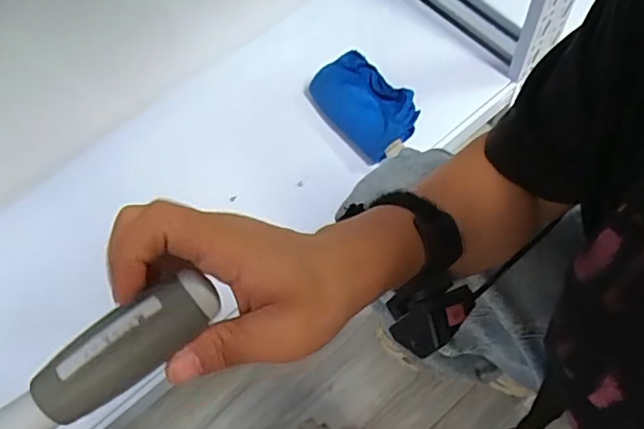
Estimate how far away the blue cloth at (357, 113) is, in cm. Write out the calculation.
Edges: (327, 64), (405, 141)
Real size ≈ 17.5 cm
Apparent size = √((405 − 327)² + (141 − 64)²) = 110 px
Focal length ≈ 540 px
Distance = focal length × real size ÷ apparent size = 540 × 17.5 ÷ 110 = 85.9 cm
